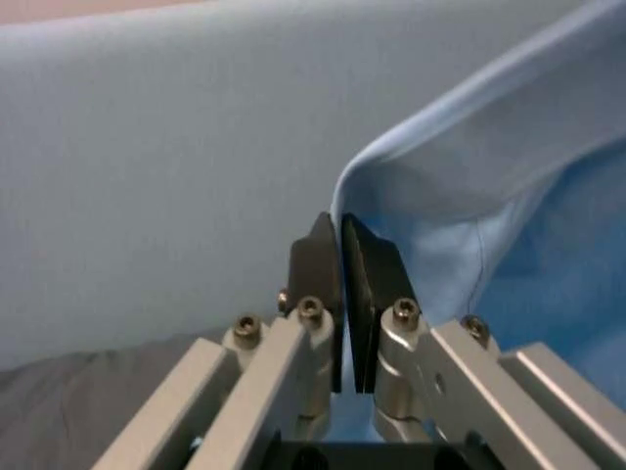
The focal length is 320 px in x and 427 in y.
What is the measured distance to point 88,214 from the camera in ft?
1.522

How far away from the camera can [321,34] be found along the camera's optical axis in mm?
457

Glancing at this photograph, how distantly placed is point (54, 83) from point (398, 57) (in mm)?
484

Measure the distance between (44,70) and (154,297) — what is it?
0.275m

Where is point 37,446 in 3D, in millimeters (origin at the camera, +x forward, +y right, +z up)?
(345, -300, -172)

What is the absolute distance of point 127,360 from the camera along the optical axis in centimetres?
45.4

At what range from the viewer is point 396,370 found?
94 millimetres

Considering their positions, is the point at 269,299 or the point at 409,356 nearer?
the point at 409,356

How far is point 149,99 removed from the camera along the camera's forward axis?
17.40 inches

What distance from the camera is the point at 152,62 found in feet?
1.423

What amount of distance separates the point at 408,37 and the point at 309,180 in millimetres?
219

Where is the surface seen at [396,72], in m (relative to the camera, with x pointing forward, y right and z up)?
(0.485, 0.132, 0.189)

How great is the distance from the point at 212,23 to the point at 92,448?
1.378 feet

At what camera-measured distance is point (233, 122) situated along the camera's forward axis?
0.467 meters

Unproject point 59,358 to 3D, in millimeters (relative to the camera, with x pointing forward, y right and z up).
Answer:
(481, -386, -140)

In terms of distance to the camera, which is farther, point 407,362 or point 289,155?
point 289,155

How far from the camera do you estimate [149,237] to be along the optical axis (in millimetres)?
486

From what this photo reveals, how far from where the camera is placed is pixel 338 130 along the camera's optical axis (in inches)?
19.38

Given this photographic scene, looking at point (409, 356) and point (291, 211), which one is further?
point (291, 211)

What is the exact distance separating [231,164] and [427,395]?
43.9cm

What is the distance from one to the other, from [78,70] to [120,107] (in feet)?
0.199
